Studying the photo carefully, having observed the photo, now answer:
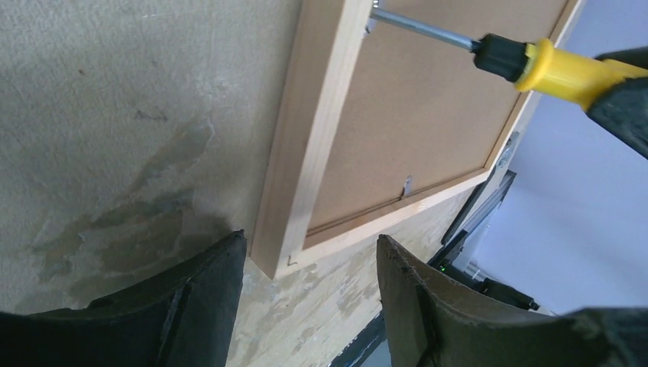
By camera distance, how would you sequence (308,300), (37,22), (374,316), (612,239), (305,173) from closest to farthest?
1. (37,22)
2. (305,173)
3. (308,300)
4. (374,316)
5. (612,239)

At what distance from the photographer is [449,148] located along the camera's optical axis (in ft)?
0.897

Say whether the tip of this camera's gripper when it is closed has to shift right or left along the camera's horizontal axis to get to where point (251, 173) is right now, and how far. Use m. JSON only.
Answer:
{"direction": "left", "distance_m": 0.025}

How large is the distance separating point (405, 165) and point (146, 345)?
19.0 centimetres

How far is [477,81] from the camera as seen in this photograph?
24.9 centimetres

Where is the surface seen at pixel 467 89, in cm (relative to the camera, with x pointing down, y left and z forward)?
(-7.2, -10.3, 24.3)

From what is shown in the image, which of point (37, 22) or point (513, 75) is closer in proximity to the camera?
point (37, 22)

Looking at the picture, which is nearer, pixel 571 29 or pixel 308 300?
pixel 308 300

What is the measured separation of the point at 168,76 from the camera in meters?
0.097

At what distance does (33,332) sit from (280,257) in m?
0.111

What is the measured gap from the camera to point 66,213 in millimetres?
95

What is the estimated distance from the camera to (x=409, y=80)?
0.582ft

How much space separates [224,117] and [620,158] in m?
0.658

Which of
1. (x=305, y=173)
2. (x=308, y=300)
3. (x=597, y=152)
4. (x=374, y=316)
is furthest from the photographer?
(x=597, y=152)

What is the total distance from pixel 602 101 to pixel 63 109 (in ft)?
0.534

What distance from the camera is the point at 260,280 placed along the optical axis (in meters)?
0.187

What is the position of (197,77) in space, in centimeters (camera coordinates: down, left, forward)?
(-3.4, 4.2, 10.3)

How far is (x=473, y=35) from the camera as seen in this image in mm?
208

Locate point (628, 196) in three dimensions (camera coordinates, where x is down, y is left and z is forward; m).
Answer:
(0.016, -0.501, 0.543)

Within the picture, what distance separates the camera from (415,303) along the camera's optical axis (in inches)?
3.38

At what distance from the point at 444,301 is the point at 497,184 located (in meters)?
0.589

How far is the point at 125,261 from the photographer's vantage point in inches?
4.61

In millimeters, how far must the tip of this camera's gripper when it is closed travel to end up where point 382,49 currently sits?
93

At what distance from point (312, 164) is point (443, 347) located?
8.7 centimetres

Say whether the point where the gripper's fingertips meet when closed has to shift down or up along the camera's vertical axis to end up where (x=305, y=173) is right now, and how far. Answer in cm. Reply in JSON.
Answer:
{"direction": "up", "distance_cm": 3.0}

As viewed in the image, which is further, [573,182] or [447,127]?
[573,182]

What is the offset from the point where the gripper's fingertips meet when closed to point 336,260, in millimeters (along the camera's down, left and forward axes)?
(31, -14, 100)
